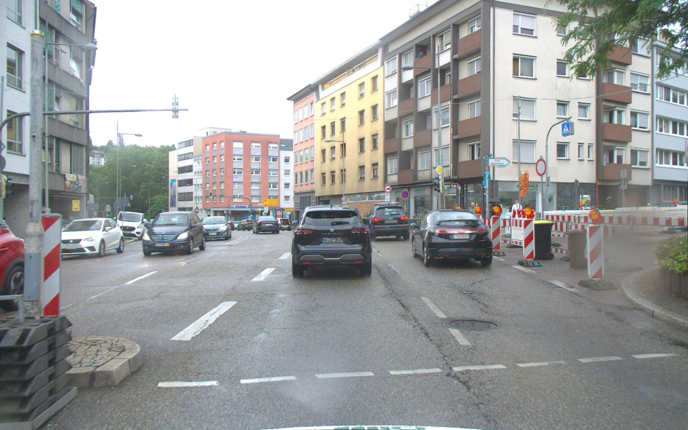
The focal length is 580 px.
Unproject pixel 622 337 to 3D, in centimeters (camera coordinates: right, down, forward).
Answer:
(333, 147, 707)

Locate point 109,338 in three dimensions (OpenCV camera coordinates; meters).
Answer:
(-2.54, 1.28, 6.12)

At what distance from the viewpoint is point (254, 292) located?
10.9 m

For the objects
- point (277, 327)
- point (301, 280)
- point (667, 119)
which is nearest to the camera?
point (277, 327)

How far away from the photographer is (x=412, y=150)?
5233 cm

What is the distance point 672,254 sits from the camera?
9.74 metres

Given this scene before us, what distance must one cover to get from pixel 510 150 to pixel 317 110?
121ft

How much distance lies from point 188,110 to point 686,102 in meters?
47.1

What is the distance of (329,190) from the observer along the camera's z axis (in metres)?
69.5

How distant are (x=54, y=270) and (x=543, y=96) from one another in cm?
4116

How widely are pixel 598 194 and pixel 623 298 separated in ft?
130

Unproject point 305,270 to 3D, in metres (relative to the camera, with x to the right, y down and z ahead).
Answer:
(-0.98, 1.25, 12.87)

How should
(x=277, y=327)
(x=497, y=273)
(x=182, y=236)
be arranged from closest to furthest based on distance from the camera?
(x=277, y=327) < (x=497, y=273) < (x=182, y=236)

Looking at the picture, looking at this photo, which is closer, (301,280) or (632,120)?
(301,280)

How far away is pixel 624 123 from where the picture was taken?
46.0 meters

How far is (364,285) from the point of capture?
1208 cm

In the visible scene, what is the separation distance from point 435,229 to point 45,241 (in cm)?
1038

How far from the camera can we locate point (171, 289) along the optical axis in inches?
455

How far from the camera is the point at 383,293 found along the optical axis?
10646mm

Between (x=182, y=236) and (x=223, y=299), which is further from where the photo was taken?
(x=182, y=236)

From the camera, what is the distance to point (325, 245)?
12356 mm

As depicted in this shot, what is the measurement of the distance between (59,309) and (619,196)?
46.2 metres

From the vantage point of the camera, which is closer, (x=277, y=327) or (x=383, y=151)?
(x=277, y=327)
